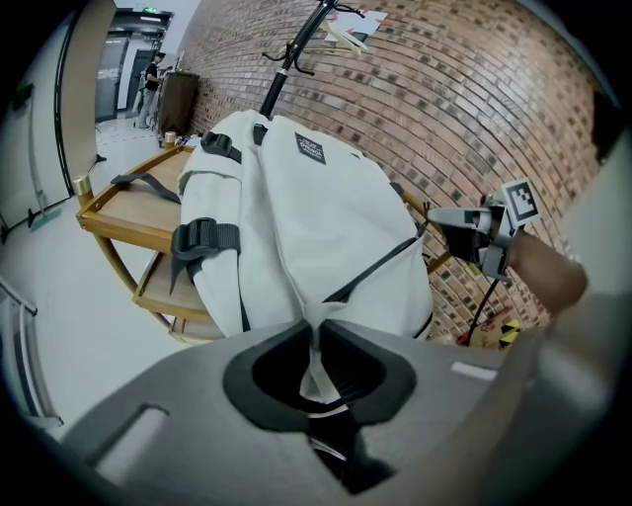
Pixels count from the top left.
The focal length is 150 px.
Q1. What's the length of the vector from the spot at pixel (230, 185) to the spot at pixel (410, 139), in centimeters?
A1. 76cm

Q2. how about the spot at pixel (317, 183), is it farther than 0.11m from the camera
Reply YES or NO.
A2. YES

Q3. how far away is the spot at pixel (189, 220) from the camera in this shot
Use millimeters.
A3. 105mm

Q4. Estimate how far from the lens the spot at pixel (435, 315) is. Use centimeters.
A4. 72cm

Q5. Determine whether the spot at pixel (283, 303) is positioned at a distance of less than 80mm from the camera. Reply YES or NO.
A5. NO

